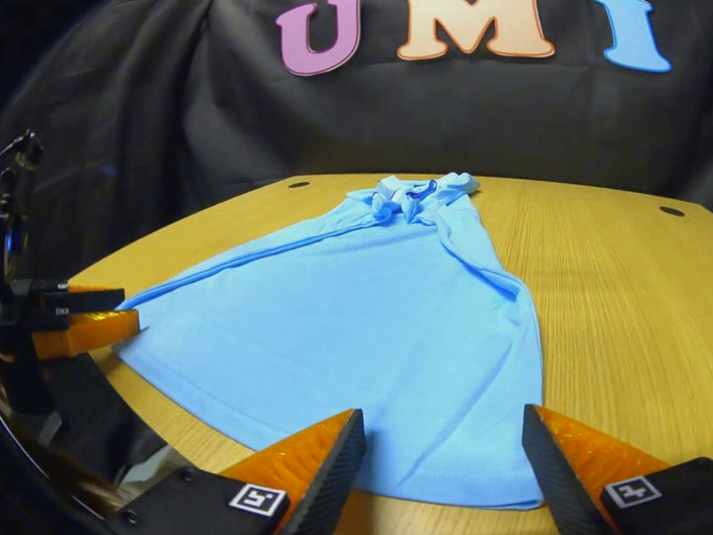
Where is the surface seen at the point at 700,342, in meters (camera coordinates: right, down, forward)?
(0.260, 0.066, 0.134)

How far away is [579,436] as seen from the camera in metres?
0.087

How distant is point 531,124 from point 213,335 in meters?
0.724

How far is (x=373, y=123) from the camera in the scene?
2.408 ft

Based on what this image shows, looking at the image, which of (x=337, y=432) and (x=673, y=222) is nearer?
(x=337, y=432)

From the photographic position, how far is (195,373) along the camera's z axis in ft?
0.711

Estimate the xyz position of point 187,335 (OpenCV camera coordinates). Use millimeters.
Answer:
(-160, 66, 262)

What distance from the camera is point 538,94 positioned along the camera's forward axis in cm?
52.8

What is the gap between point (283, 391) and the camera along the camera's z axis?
0.634ft

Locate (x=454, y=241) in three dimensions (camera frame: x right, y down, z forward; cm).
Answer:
(10.3, -3.2, 33.3)

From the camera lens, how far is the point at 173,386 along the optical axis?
206mm

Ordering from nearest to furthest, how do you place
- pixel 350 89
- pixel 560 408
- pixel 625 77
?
pixel 560 408, pixel 625 77, pixel 350 89

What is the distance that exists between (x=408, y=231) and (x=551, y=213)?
0.227 meters

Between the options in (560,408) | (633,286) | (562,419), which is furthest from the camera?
(633,286)

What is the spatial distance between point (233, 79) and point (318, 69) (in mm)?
324

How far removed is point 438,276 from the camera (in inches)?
11.44

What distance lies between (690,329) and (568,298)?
0.121 meters

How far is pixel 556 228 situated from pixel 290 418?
38.9 centimetres

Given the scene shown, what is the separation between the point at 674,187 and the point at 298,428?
0.883 metres

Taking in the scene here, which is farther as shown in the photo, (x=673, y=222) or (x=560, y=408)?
(x=673, y=222)

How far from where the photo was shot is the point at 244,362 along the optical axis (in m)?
0.223

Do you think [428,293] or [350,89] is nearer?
[428,293]

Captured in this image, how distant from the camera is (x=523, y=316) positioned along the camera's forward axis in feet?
0.678
